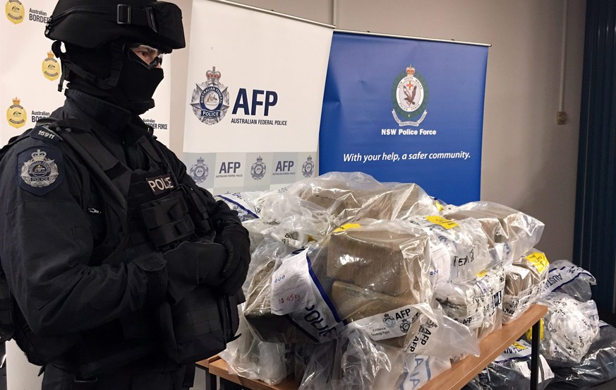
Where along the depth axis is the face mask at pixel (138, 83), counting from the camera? About 197.8 centimeters.
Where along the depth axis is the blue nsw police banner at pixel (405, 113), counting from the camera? About 408.1 centimeters.
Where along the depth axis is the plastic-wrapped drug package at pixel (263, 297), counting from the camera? About 222.1 centimeters.
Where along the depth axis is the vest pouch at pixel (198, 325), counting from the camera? About 192.3 centimeters.
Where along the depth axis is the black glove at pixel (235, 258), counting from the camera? About 200.7 centimeters.
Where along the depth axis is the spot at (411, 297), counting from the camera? About 210.5 centimeters.
